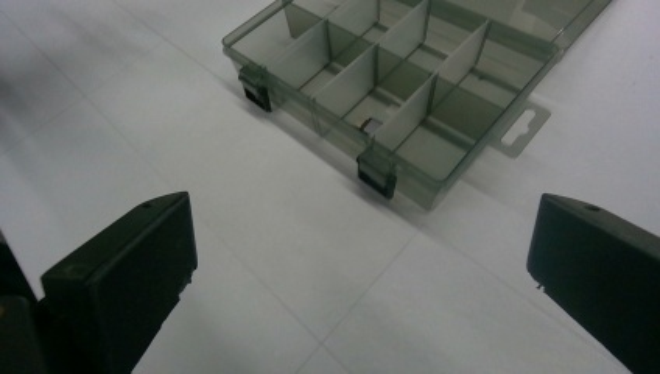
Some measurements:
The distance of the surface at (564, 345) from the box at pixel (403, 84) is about 18.1 centimeters.
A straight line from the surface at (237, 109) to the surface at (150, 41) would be 14.4 centimeters long.
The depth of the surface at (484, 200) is 21.3 centimeters.
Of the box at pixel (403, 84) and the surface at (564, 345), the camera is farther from the box at pixel (403, 84).
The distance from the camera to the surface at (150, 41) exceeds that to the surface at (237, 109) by 5.8 centimeters.
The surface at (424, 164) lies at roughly 23.0 centimeters from the camera.
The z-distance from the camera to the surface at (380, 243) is 20.9 centimeters.
